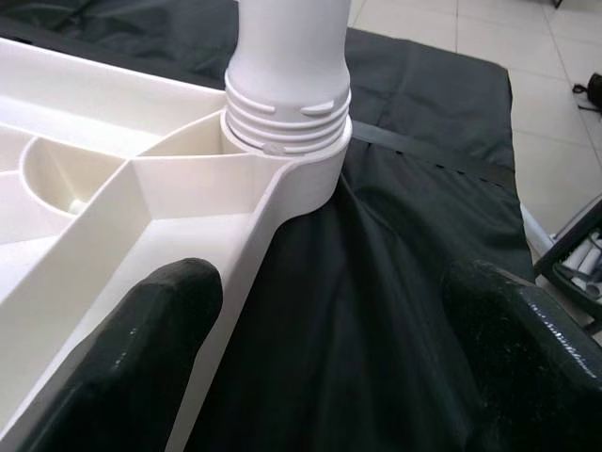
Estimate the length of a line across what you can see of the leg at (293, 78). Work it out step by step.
Actual size ~ 6.4 cm
Edges: (225, 78), (349, 78)
Size in pixels = 349 - 225 = 124 px
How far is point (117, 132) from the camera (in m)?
0.267
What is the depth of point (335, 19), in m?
0.169
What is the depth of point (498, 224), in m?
0.262
